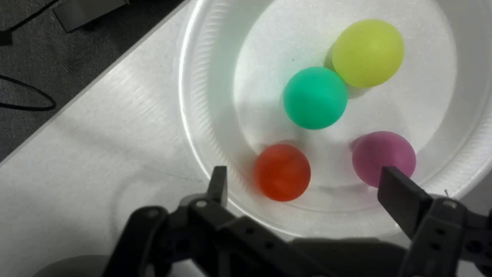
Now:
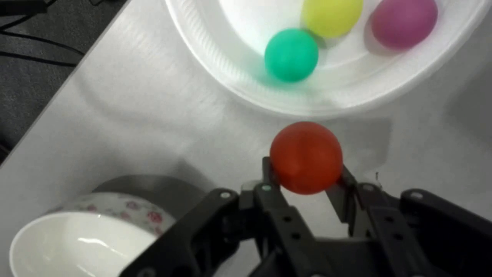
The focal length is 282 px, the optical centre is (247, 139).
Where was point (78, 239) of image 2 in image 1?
out of view
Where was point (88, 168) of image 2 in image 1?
[37, 244]
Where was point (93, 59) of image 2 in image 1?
[62, 123]
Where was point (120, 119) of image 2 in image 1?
[87, 190]
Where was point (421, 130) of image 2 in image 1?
hidden
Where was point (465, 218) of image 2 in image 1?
on the gripper
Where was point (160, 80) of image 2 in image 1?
[142, 151]
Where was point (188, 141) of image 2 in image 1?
hidden
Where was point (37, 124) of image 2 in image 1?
out of view
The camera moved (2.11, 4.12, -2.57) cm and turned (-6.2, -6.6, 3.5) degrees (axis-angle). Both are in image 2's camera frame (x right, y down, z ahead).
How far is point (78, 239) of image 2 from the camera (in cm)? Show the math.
In image 1: out of view, so can't triangulate
Depth by eye ≈ 31.1 cm
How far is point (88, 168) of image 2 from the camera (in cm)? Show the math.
In image 1: (37, 244)
Lens distortion: small
Without the rotation = (37, 244) rotated by (6.2, 6.6, -3.5) degrees = (95, 215)
Disparity in y = 215 - 168 = 47 px
Pixels from centre = 215 - 139 = 76 px
Depth = (focal length × move down - pixels from centre × move ahead) / disparity = (282 × 4.12 - 76 × (-2.57)) / 47 = (1161.84 - (-195.32)) / 47 = 1357.16 / 47 = 28.9 cm
